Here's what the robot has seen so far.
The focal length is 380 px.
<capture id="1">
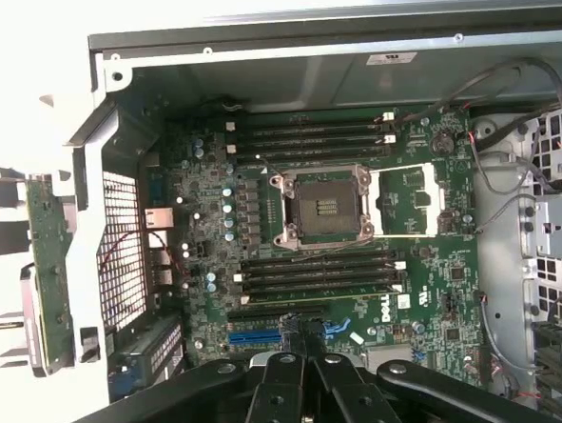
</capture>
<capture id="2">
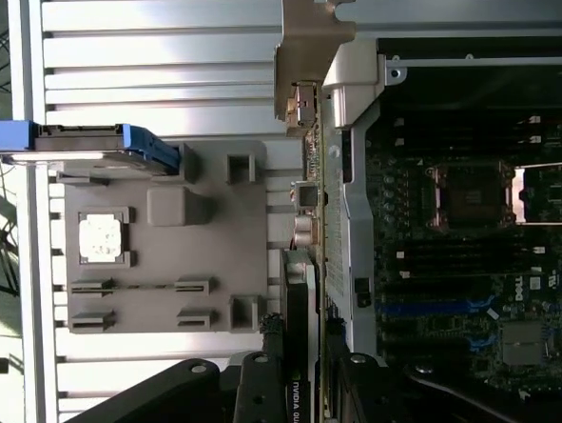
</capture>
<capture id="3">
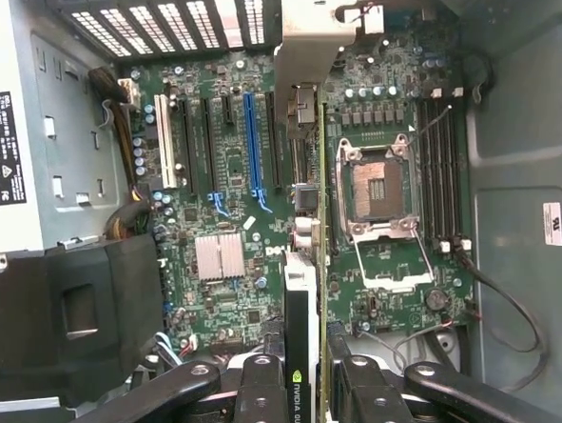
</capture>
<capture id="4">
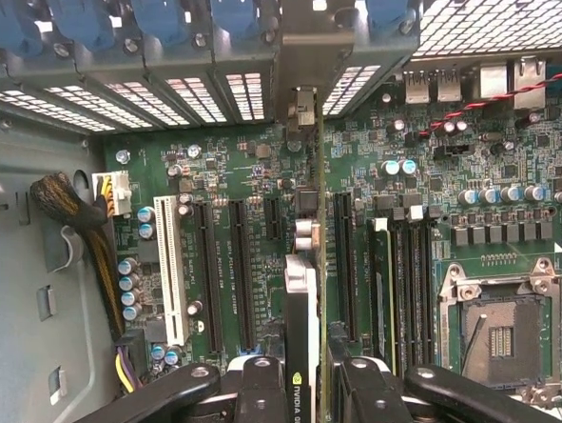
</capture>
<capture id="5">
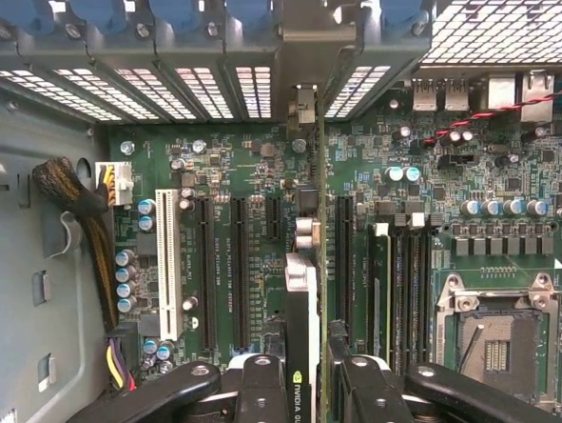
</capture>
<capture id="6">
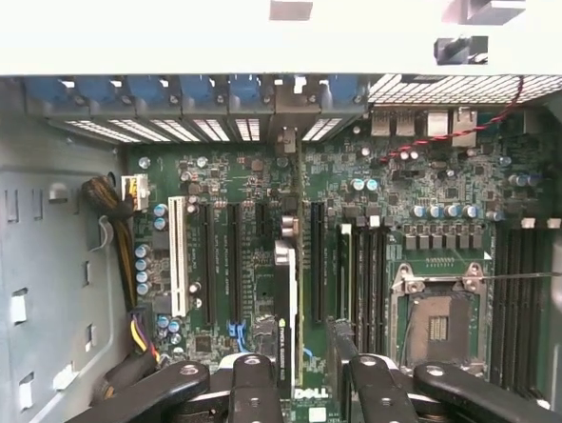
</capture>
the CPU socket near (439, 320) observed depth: 29.0 centimeters
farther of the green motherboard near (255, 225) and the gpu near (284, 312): the green motherboard
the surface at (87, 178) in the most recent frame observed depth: 22.4 centimeters
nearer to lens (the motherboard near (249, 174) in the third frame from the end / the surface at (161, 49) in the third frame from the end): the surface at (161, 49) in the third frame from the end
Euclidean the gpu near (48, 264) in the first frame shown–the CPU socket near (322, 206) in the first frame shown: 23.9 centimeters
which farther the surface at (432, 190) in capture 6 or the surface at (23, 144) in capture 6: the surface at (432, 190) in capture 6
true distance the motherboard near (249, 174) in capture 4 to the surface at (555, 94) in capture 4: 19.0 centimeters
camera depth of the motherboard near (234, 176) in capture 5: 22.2 centimeters
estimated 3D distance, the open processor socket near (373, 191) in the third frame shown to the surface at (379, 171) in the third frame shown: 2.0 centimeters
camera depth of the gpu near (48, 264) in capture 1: 30.0 centimeters
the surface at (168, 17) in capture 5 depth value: 10.2 centimeters
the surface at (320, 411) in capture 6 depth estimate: 29.0 centimeters
